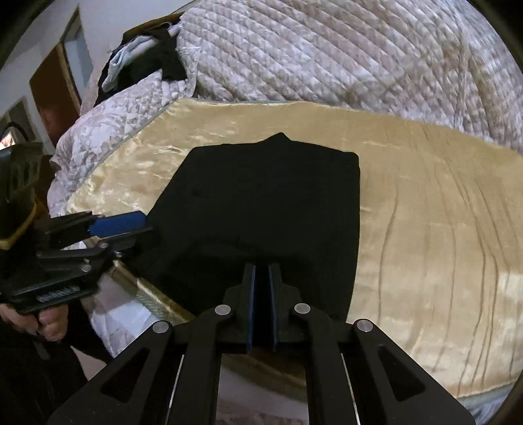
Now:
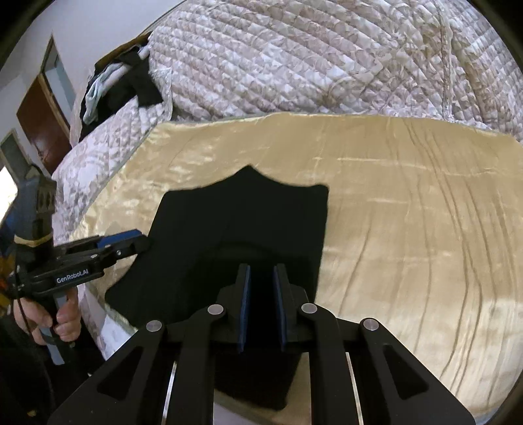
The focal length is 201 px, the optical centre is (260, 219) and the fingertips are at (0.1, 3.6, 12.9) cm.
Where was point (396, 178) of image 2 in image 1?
[415, 163]
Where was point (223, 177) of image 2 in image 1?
[252, 142]
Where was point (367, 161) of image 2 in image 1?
[390, 147]
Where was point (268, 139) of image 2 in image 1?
[294, 120]
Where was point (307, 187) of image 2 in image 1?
[340, 152]
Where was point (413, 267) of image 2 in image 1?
[439, 230]
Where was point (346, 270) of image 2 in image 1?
[381, 226]
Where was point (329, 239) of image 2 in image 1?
[363, 200]
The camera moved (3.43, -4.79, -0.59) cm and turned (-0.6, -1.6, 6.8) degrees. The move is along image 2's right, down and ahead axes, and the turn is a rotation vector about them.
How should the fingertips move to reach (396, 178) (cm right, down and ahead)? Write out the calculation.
Same point in image 1: (415, 163)
Lens distortion: too large to triangulate
Depth ≈ 18.9 cm
Right of the camera ≈ 15.6 cm
Down from the camera ≈ -4.7 cm
Offset = (right, down, depth) − fingertips = (15.6, -4.7, 18.9) − (0.1, 3.6, 12.9) = (15.5, -8.3, 6.0) cm
Would closing now pinch that exact spot? no
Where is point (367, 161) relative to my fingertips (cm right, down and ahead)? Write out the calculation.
Same point in image 1: (390, 147)
Lens distortion: too large to triangulate
Depth ≈ 22.1 cm
Right of the camera ≈ 13.6 cm
Down from the camera ≈ -7.3 cm
Offset = (right, down, depth) − fingertips = (13.6, -7.3, 22.1) − (0.1, 3.6, 12.9) = (13.5, -10.9, 9.2) cm
Would closing now pinch that exact spot? no
